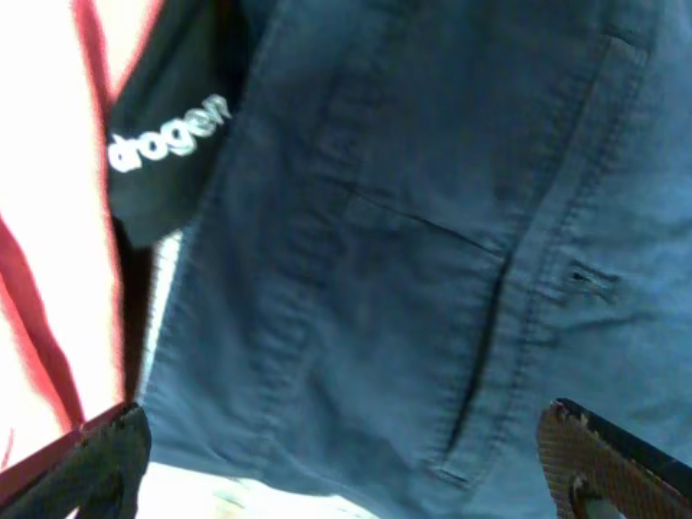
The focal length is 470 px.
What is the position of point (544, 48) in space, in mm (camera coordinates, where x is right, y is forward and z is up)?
(70, 164, 74)

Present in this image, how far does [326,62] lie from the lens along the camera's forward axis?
16.1 cm

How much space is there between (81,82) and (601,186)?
0.177 m

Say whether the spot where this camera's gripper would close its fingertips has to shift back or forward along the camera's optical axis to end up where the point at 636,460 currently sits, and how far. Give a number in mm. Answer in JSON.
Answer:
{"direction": "back", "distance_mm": 29}

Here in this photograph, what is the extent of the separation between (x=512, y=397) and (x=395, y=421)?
0.048 meters

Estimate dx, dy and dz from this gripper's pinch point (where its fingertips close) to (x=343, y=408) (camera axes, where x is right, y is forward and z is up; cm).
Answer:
(0.0, 8.9, -2.5)

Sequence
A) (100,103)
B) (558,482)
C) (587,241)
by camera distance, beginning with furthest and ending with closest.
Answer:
(587,241)
(100,103)
(558,482)

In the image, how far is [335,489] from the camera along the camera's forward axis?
0.635ft

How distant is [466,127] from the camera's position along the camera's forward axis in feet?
0.553

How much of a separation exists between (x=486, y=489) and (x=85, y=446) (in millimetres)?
170

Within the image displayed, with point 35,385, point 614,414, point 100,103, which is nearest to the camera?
point 100,103

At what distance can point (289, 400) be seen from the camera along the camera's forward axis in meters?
0.180

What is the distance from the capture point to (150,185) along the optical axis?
140 millimetres

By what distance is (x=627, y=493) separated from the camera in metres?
0.068

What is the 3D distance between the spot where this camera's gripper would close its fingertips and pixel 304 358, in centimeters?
8.6

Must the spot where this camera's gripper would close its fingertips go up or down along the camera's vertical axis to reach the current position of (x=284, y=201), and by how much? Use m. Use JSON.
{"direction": "up", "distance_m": 0.055}

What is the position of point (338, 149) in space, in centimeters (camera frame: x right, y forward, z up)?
(-0.3, 16.7, 3.9)

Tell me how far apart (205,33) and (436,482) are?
0.184 metres

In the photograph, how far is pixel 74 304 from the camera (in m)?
0.152

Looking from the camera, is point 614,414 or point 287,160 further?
point 614,414

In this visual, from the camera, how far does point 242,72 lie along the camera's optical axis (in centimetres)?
15.2

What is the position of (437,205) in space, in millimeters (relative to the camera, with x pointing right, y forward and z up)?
(34, 173, 20)

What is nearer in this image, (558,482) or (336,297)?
(558,482)

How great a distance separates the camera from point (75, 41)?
0.417 feet

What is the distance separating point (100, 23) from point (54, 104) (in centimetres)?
2.6

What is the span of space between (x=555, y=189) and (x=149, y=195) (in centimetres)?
14.2

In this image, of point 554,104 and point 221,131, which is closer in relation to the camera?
point 221,131
